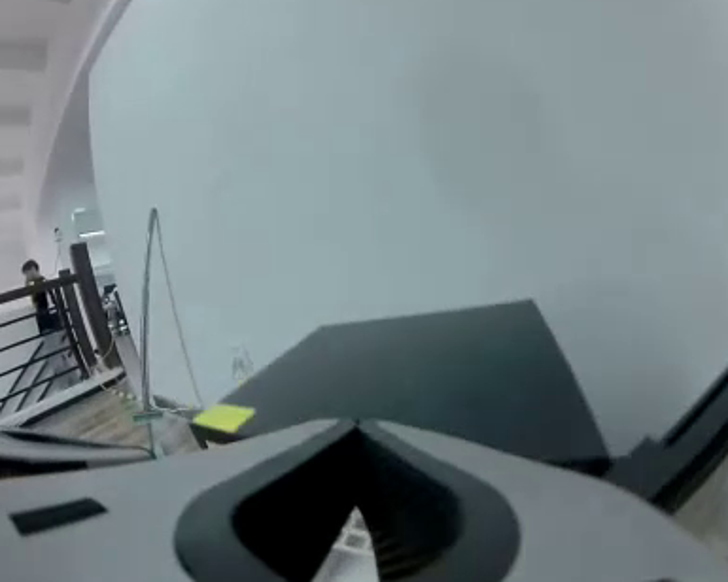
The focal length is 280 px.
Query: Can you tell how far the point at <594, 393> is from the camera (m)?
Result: 0.409 metres
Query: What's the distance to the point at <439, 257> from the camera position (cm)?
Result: 48.2 centimetres
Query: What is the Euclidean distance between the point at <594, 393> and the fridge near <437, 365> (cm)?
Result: 34.4 centimetres
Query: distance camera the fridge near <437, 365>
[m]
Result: 0.324 metres
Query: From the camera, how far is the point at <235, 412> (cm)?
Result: 30.7 centimetres
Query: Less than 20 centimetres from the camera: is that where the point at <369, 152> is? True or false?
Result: False
